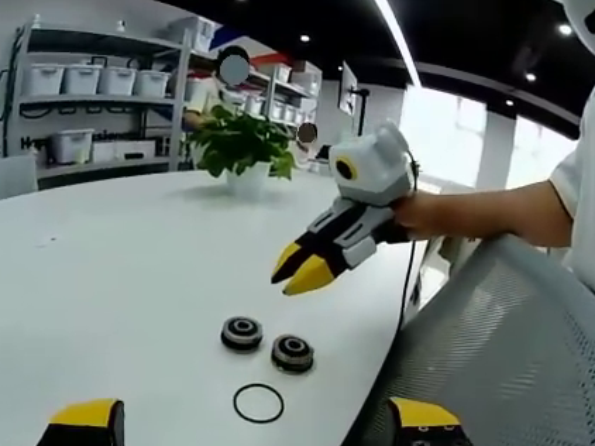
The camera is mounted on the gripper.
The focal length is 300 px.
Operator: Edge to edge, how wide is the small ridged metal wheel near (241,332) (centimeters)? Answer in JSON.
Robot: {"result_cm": 4.0}
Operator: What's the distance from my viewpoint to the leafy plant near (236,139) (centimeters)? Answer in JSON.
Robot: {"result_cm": 87.4}
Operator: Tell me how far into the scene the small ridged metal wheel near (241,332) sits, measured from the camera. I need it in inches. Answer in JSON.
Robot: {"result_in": 11.8}
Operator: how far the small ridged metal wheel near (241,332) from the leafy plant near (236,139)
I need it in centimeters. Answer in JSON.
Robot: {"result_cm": 74.5}
